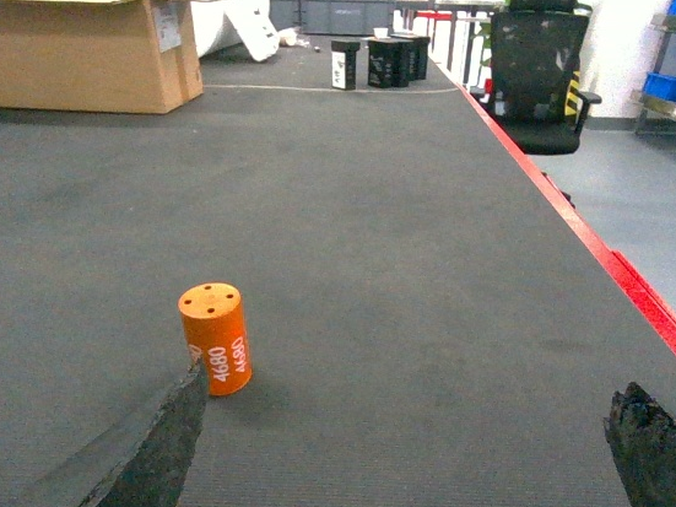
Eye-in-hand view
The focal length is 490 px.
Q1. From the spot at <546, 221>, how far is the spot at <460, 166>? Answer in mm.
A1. Roughly 250 mm.

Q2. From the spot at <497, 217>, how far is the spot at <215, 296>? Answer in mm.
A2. Roughly 471 mm.

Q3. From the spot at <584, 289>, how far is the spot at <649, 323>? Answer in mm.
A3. Roughly 73 mm.

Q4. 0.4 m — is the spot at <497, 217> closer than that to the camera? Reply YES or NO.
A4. NO

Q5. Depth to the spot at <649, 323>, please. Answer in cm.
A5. Maybe 48.1 cm.

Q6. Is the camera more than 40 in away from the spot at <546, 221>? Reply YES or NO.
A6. NO

